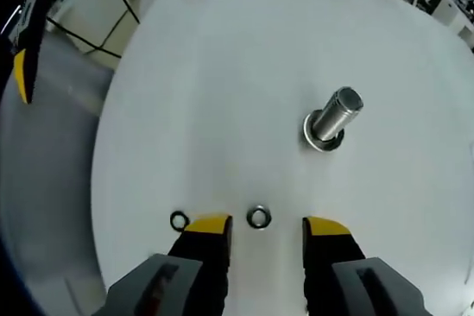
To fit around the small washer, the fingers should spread 1.8 centimeters.
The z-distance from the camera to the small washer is 13.2 centimeters.
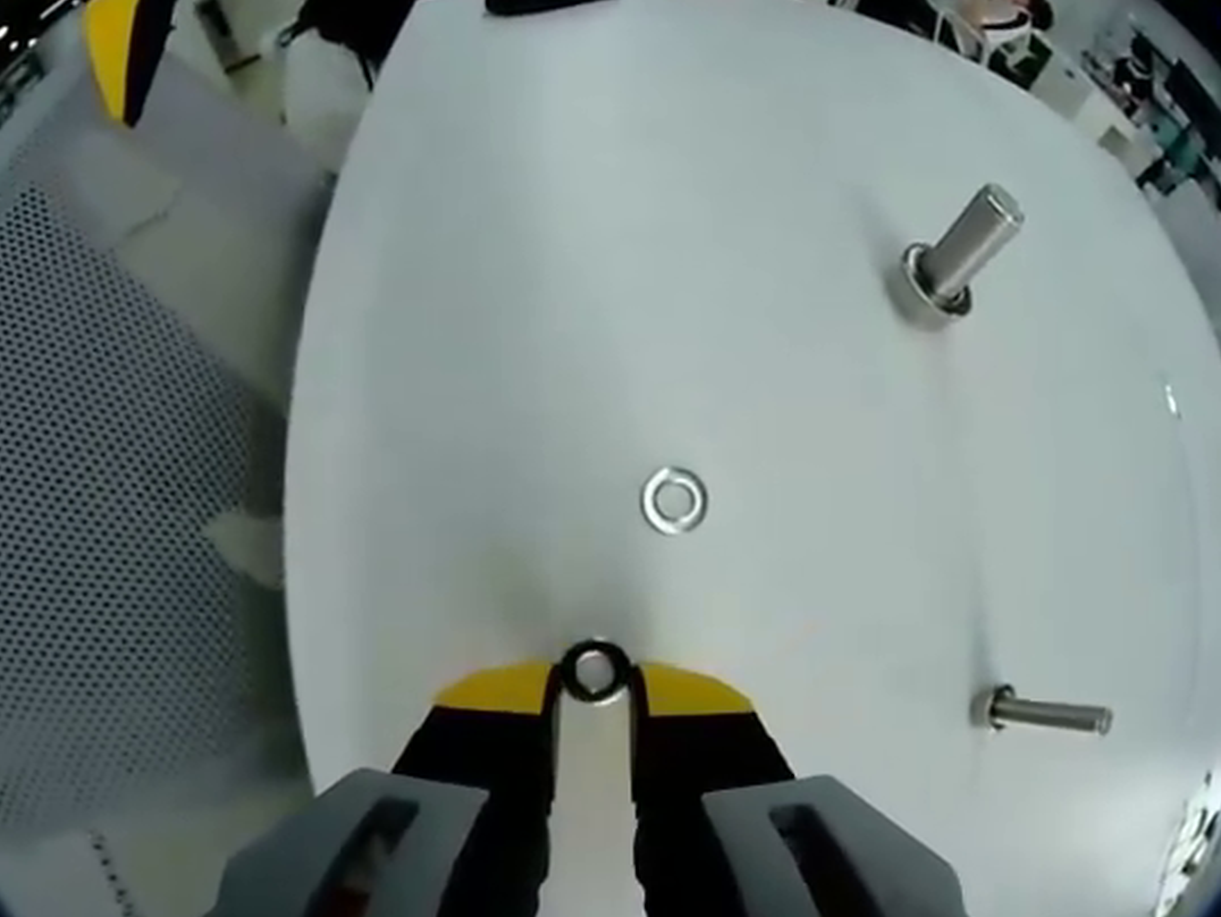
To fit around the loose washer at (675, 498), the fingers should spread 1.9 centimeters.
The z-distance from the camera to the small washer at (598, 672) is 11.9 centimeters.
